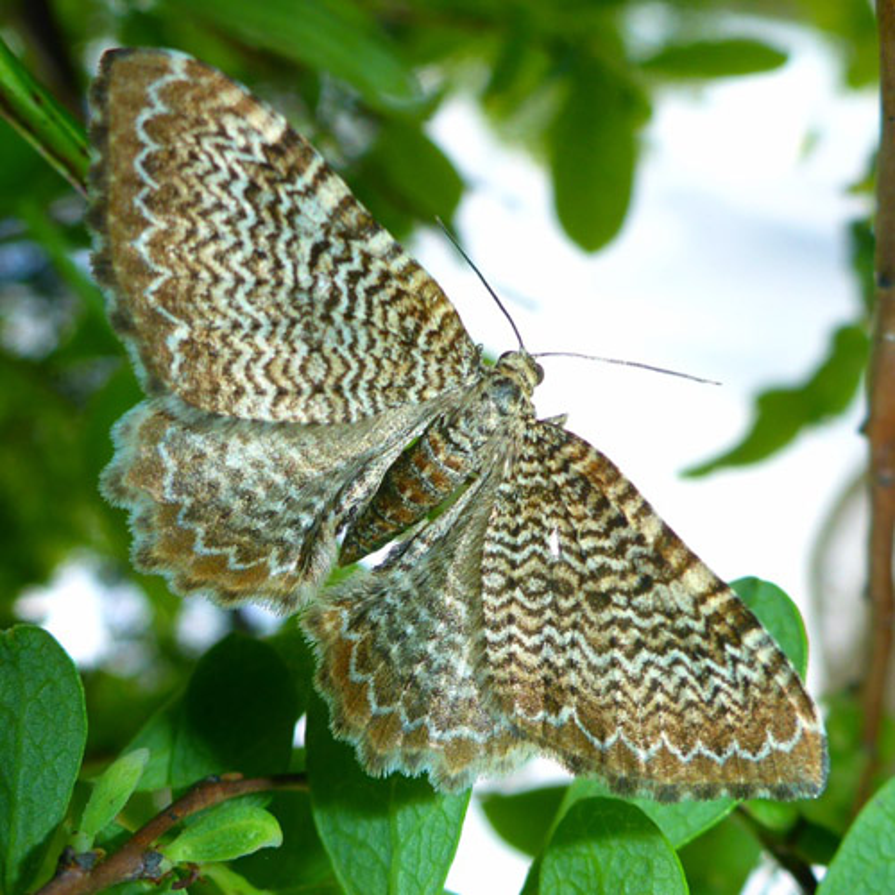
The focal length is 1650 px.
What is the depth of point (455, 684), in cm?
7.1
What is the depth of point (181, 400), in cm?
7.2
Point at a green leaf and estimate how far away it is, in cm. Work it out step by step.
Pixel: (595, 154)
Endpoints: (588, 249), (600, 67)
Size in the image = √((600 - 588)² + (249 - 67)²) = 182 px
Real size ≈ 1.1 cm
Distance from the camera = focal length × real size / size in the image = 1650 × 1.1 / 182 = 10.0 cm
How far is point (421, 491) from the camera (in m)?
0.076
